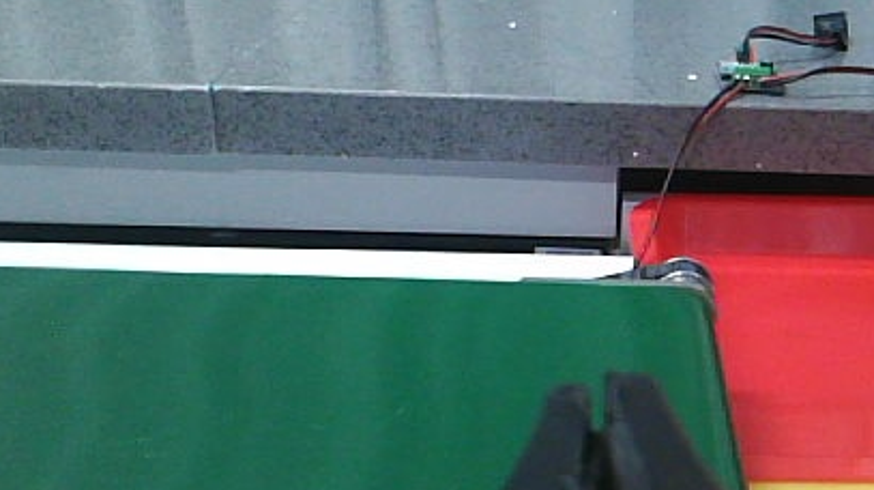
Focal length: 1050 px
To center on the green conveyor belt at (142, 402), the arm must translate left.
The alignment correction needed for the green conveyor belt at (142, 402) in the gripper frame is 0.149 metres left and 0.118 metres down.
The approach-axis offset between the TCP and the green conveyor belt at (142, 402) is 0.196 metres.
